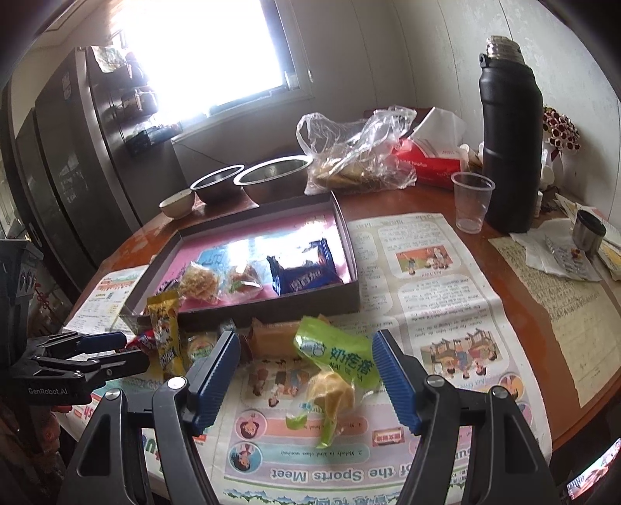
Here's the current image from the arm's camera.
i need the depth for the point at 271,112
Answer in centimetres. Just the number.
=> 114.2
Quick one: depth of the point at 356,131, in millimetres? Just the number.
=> 410
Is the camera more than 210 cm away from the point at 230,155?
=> no
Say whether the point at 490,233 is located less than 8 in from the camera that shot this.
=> no
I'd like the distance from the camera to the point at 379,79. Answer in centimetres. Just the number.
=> 101.0
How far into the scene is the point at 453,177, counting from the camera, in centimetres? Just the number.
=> 26.5
